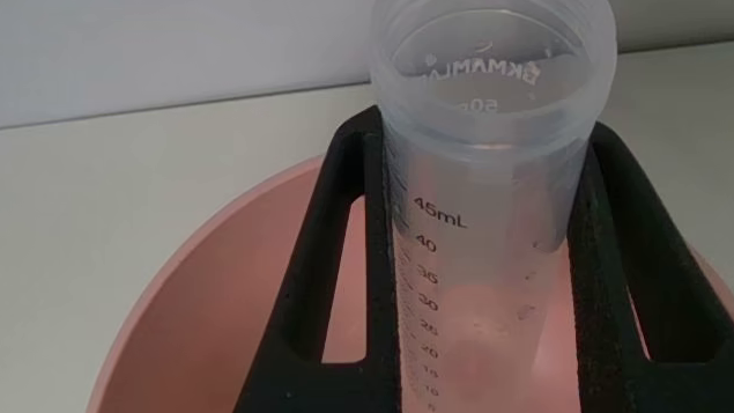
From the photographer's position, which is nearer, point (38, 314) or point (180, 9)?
point (180, 9)

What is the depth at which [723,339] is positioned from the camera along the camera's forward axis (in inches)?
3.10

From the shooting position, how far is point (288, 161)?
0.268m

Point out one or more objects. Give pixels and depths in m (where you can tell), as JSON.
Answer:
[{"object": "emptied clear graduated test tube", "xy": [489, 128]}, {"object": "pink bowl", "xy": [186, 395], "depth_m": 0.192}]

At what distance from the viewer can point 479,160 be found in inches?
4.02

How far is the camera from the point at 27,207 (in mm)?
271

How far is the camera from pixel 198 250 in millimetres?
180

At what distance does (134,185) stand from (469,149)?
0.194 metres

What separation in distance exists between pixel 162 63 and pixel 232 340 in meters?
0.104

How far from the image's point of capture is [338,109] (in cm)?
27.4

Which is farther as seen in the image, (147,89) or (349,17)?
(147,89)

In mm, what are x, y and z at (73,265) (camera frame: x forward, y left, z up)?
(262, 100, -20)

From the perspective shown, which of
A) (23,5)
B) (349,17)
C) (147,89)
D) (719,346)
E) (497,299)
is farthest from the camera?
(147,89)

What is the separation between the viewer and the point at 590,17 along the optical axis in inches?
4.23

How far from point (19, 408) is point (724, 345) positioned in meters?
0.229

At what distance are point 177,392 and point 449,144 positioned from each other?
0.118 m

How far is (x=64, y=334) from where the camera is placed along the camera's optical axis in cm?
25.4

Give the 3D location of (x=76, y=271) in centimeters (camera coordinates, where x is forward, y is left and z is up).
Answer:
(26.1, 9.8, -2.2)
